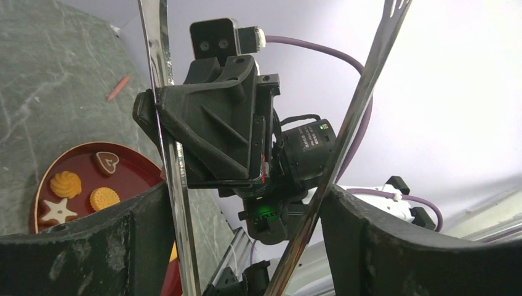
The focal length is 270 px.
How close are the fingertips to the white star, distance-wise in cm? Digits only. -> 33.8
